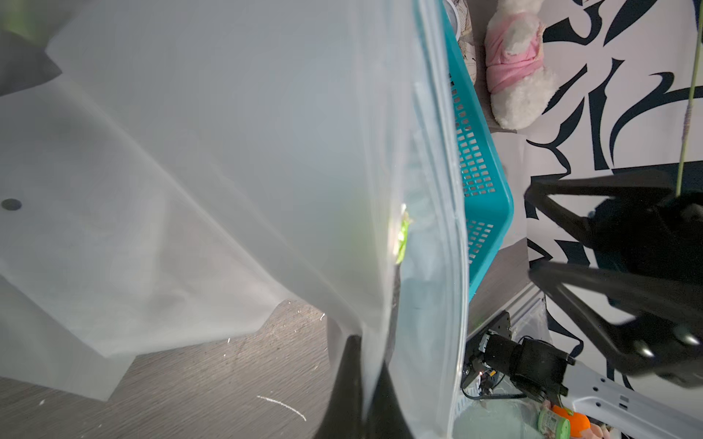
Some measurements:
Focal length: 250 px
Input: Pick the nearer of the surface at (526, 409) and the surface at (480, 61). Reply in plain English.
Output: The surface at (526, 409) and the surface at (480, 61) differ in depth, and the closer of them is the surface at (480, 61).
Input: please estimate depth for the surface at (258, 355)
Reply in plain English.
Output: The surface at (258, 355) appears at a camera distance of 28.0cm.
Input: Find which of the surface at (531, 237) and the surface at (583, 273) lies farther from the camera. Reply in plain English.
Output: Of the surface at (531, 237) and the surface at (583, 273), the one farther from the camera is the surface at (531, 237).
